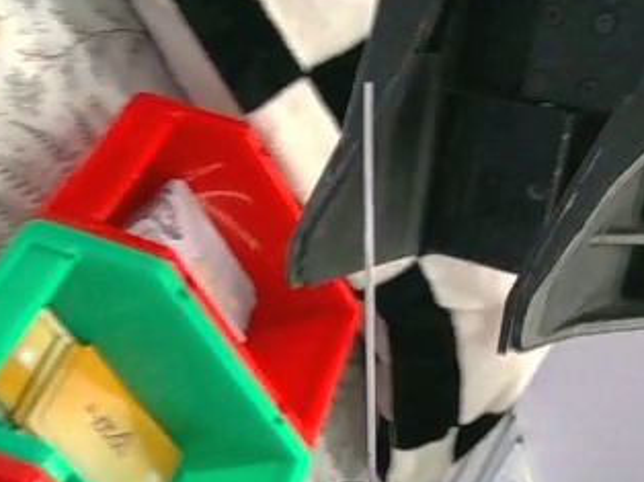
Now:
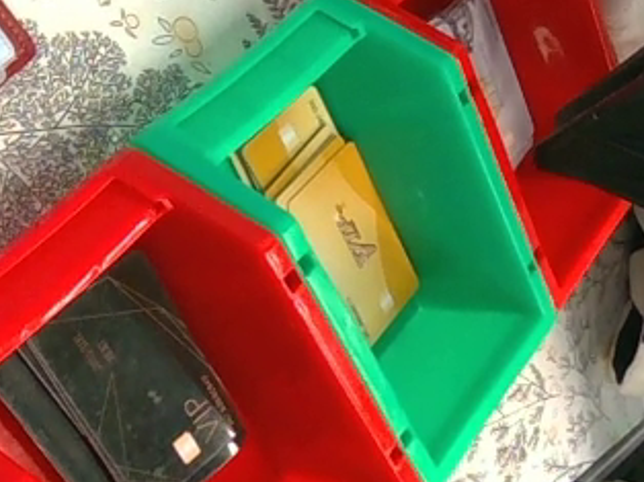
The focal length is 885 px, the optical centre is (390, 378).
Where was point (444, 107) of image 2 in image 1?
[167, 305]
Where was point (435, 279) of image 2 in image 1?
[195, 446]
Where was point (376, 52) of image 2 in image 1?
[94, 269]
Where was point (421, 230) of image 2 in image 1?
[171, 408]
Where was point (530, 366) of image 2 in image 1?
out of view
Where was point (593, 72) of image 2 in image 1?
[293, 234]
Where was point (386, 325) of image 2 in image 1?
out of view
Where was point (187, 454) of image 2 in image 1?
out of view
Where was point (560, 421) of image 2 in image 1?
out of view
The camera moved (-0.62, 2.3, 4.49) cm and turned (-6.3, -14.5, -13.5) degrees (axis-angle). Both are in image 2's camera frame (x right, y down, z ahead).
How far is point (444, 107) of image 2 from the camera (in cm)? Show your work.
Match in image 1: (167, 305)
Lens distortion: small
Without the rotation = (167, 305) rotated by (6.3, 14.5, 13.5) degrees = (426, 186)
Shift in y = 186 - 107 = 79 px
Pixels from centre = 186 - 378 = -192 px
Depth = (focal length * move down - pixels from centre * move ahead) / shift = (885 * 2.3 - (-192) * 4.49) / 79 = (2035.5 - (-862.08)) / 79 = 2897.58 / 79 = 36.7 cm
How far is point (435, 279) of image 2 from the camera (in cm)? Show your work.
Match in image 1: (195, 446)
Lens distortion: small
Without the rotation = (195, 446) rotated by (6.3, 14.5, 13.5) degrees = (421, 328)
Shift in y = 328 - 279 = 49 px
Pixels from centre = 328 - 378 = -50 px
Depth = (focal length * move down - pixels from centre * move ahead) / shift = (885 * 2.3 - (-50) * 4.49) / 49 = (2035.5 - (-224.5)) / 49 = 2260 / 49 = 46.1 cm
